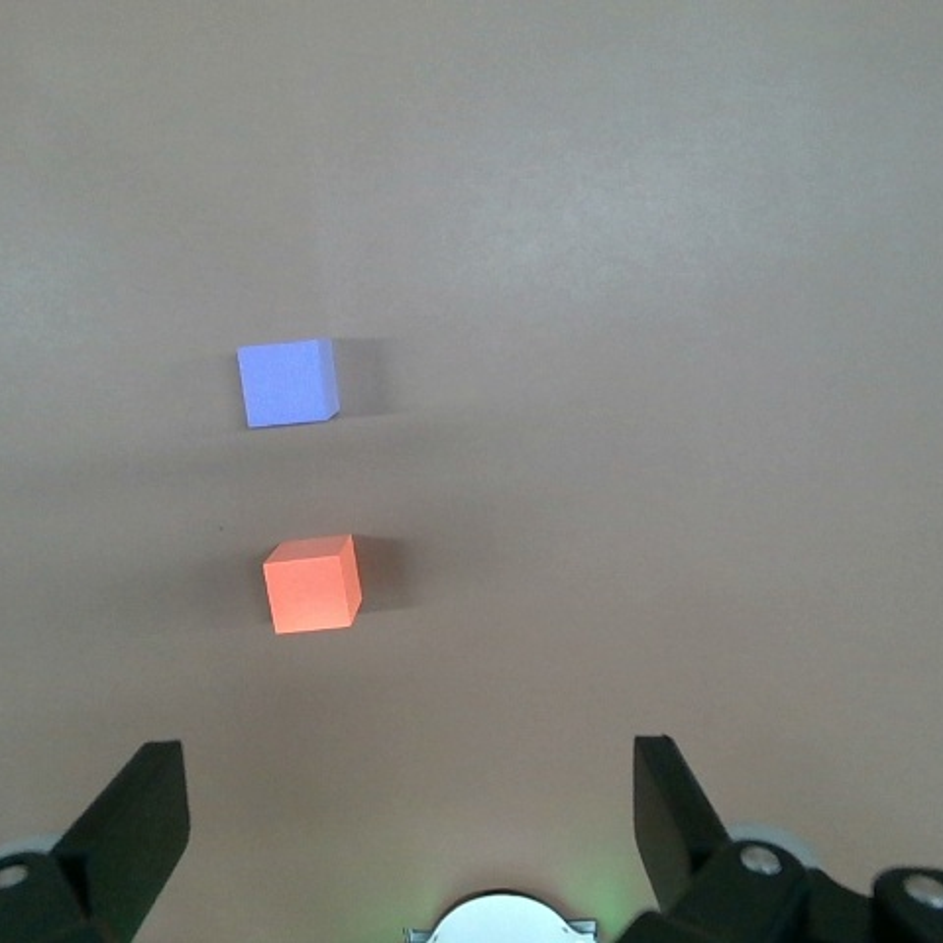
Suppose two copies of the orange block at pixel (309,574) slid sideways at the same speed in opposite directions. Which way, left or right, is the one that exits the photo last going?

right

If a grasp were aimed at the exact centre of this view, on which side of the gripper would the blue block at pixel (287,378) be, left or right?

left

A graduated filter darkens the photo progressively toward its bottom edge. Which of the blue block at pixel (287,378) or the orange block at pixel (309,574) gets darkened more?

the orange block

